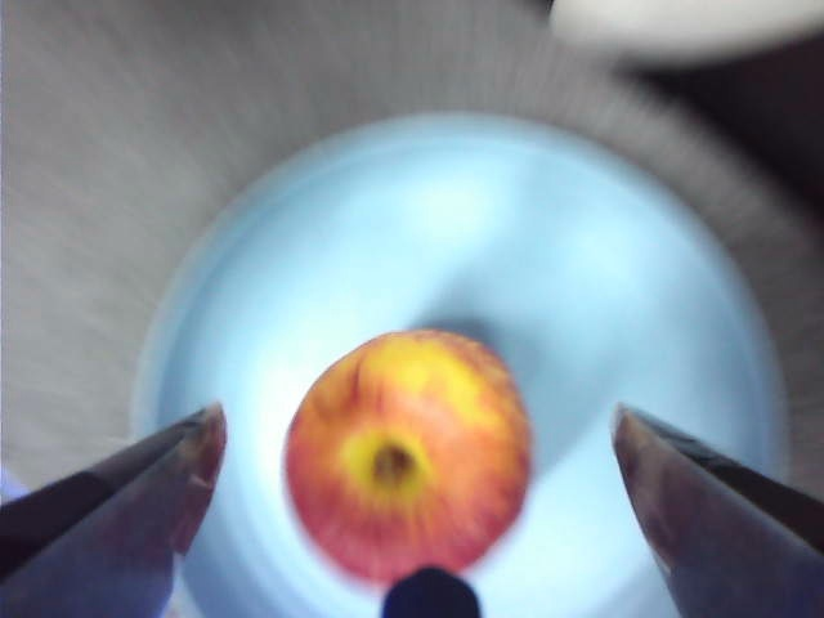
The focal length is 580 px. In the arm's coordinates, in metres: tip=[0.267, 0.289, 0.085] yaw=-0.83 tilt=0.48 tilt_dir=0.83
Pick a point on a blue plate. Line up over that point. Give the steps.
Blue plate: at (618, 296)
Going straight down, the gripper lands at: (421, 419)
Offset right in the image ≈ 0.066 m
Offset up in the image ≈ 0.038 m
Image right, in the arm's axes = (cos(yaw), sin(yaw)) = (cos(-0.83), sin(-0.83)) = (0.675, -0.738)
Image up, in the arm's axes = (-sin(yaw), cos(yaw)) = (0.738, 0.675)
Move = offset right · image right + offset up · image up = 0.066 · (0.675, -0.738) + 0.038 · (0.738, 0.675) = (0.073, -0.023) m
Target = tip + move = (0.267, 0.289) + (0.073, -0.023) = (0.340, 0.266) m
Distance to move = √(0.073² + (-0.023)²) = 0.077 m
Lined up already (within 0.02 m)? 0.077 ≥ 0.02, so no
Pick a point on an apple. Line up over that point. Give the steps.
Apple: at (406, 451)
Going straight down, the gripper lands at: (421, 419)
Offset right in the image ≈ -0.003 m
Offset up in the image ≈ -0.008 m
Image right, in the arm's axes = (cos(yaw), sin(yaw)) = (cos(-0.83), sin(-0.83)) = (0.675, -0.738)
Image up, in the arm's axes = (-sin(yaw), cos(yaw)) = (0.738, 0.675)
Move = offset right · image right + offset up · image up = -0.003 · (0.675, -0.738) + (-0.008) · (0.738, 0.675) = (-0.008, -0.003) m
Target = tip + move = (0.267, 0.289) + (-0.008, -0.003) = (0.259, 0.286) m
Distance to move = √((-0.008)² + (-0.003)²) = 0.009 m
Lined up already (within 0.02 m)? 0.009 < 0.02, so yes
